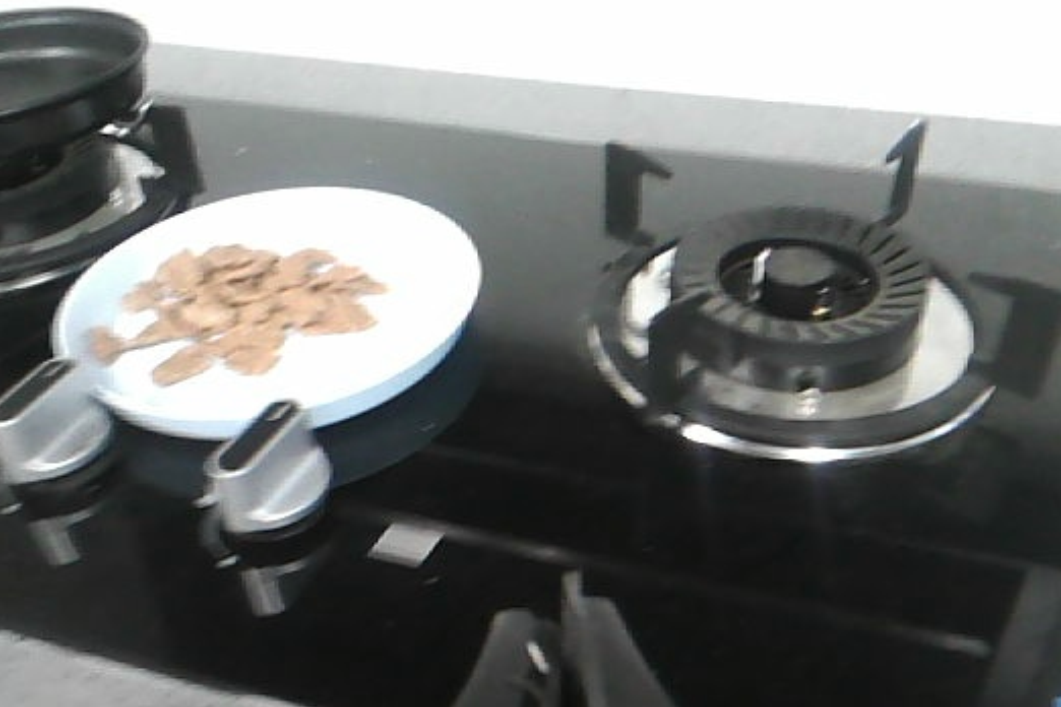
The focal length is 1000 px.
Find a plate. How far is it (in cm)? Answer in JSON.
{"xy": [393, 236], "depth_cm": 50.7}
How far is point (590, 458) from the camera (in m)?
0.40
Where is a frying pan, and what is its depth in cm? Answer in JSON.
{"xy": [5, 84], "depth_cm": 56.6}
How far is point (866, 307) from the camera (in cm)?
41.6
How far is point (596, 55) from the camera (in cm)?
69.5
